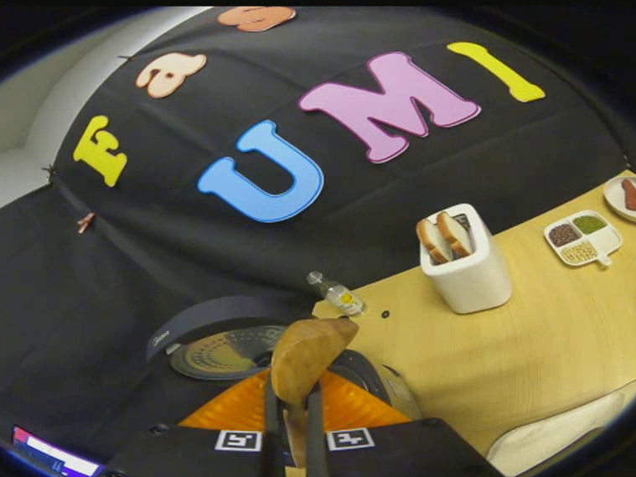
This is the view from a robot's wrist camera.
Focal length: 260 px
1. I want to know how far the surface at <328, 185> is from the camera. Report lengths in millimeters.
678
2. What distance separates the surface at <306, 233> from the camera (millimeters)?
791
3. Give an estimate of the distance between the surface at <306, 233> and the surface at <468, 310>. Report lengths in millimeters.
536
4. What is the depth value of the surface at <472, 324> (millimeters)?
385
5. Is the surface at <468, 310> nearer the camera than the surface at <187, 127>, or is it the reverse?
surface at <468, 310>
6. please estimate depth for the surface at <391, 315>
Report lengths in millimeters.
582
